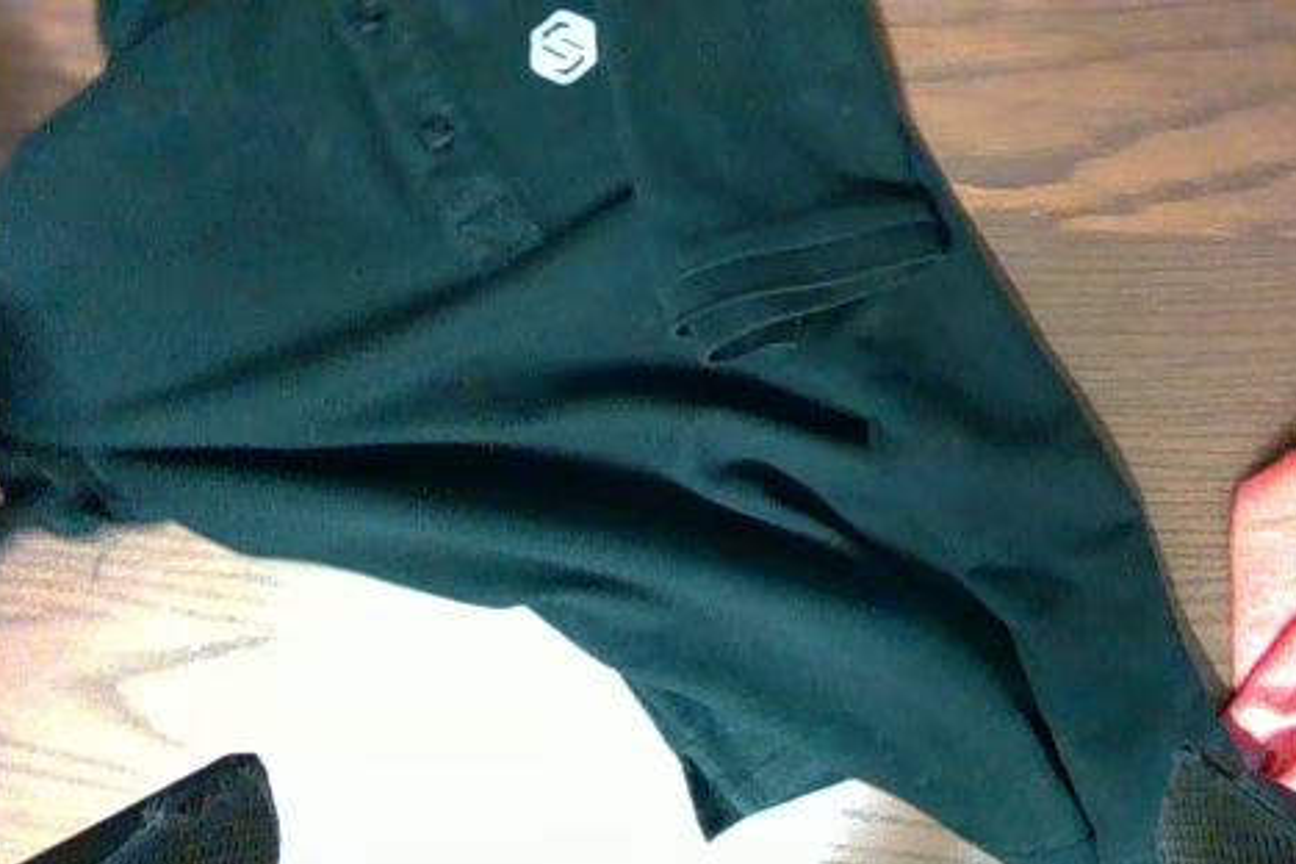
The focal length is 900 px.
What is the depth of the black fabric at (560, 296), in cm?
34.3
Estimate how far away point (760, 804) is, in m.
0.396
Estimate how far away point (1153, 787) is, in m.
0.357
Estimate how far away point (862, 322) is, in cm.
32.8
